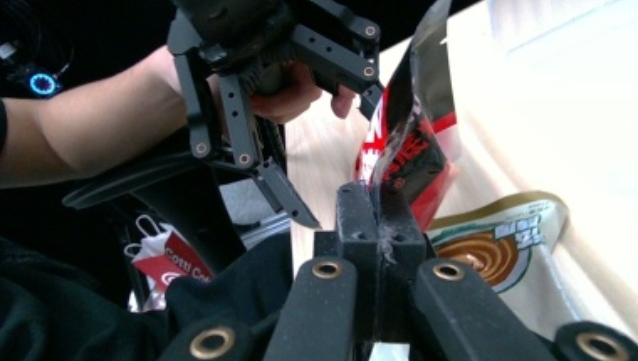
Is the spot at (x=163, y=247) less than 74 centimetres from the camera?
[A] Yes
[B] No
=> [B] No
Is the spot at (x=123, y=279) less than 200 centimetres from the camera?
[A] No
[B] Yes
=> [B] Yes
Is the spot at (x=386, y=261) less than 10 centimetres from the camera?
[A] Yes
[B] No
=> [A] Yes
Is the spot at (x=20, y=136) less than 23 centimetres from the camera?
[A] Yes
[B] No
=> [B] No
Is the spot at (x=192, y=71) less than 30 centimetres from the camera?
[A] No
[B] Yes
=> [B] Yes
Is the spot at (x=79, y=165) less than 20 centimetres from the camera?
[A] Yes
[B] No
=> [B] No
